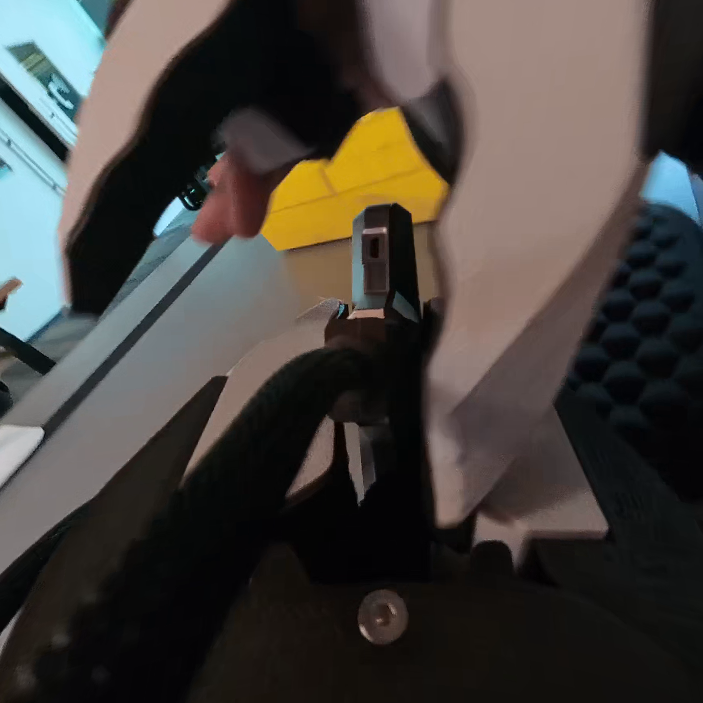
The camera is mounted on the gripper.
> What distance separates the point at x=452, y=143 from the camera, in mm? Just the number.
61
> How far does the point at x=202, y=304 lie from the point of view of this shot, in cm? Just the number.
51.2
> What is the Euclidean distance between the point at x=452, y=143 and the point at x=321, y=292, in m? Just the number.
0.320
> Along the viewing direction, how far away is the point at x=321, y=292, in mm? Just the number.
378
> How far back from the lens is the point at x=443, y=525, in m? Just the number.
0.071
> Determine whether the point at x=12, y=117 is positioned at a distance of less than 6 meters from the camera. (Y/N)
Y
